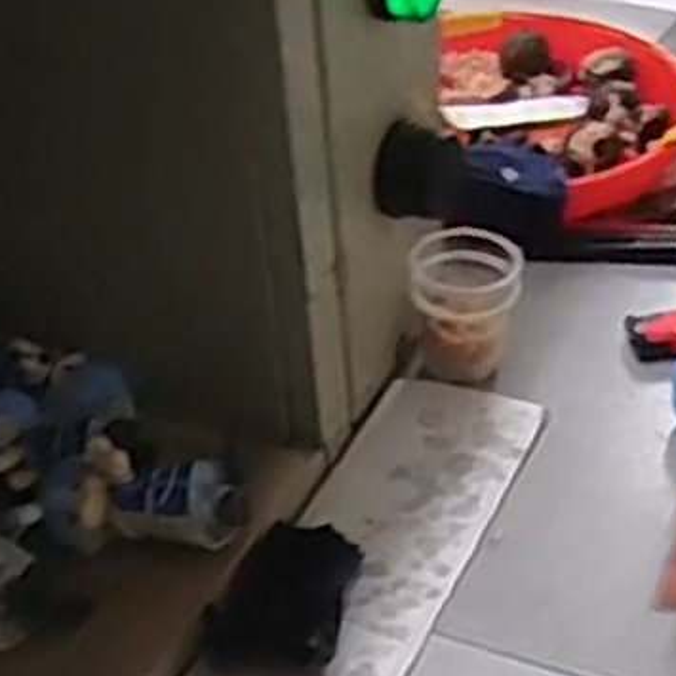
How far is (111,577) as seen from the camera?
0.371m

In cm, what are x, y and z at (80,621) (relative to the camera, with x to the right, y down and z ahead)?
(-7.1, 7.9, 36.0)

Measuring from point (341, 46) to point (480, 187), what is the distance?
13.1 centimetres

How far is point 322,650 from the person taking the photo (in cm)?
35.3

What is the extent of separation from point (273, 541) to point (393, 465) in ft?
0.184

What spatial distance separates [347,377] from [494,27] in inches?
11.48

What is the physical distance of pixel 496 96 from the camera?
631mm

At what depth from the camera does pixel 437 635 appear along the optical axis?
1.209 ft

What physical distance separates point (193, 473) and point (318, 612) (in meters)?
0.054

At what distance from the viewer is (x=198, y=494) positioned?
0.376m

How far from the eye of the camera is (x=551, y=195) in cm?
50.9

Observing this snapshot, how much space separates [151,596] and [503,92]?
1.161ft

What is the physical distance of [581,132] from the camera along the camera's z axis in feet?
1.816

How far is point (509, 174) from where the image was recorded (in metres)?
0.510

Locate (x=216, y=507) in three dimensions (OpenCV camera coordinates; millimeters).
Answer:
(-35, 49, 375)

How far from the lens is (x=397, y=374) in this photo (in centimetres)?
47.2

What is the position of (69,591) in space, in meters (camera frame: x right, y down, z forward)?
(-0.075, 0.071, 0.366)
